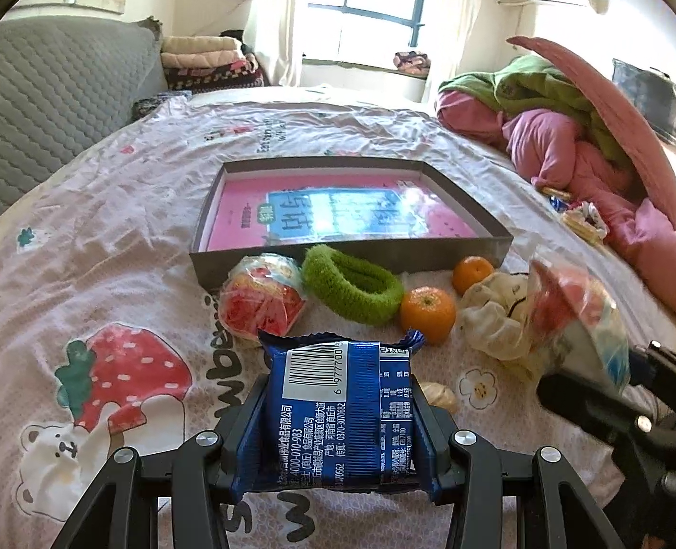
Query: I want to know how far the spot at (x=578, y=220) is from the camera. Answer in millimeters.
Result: Depth: 424 millimeters.
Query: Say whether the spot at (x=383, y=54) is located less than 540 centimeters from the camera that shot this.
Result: yes
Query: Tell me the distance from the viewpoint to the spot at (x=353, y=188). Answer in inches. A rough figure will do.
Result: Close to 15 inches.
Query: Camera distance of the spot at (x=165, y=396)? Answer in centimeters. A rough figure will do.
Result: Looks like 14 centimeters.
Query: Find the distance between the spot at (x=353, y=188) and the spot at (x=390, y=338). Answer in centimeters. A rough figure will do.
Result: About 25 centimeters, straight-line.
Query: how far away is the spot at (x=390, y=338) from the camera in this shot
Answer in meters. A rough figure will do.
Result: Its depth is about 0.20 meters.
